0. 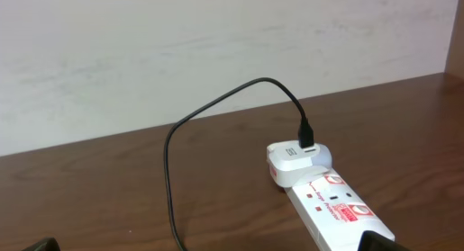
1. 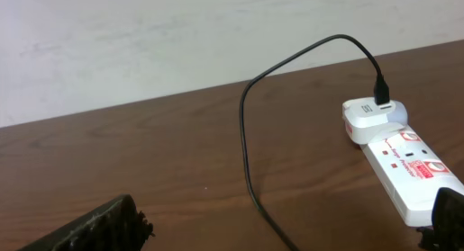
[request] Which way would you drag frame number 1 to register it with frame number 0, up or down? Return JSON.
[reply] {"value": "down"}
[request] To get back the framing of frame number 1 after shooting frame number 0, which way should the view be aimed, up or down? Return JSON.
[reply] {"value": "down"}
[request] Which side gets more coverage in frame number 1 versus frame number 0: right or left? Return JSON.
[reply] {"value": "left"}
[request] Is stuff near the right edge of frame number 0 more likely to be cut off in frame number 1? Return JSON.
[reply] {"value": "yes"}
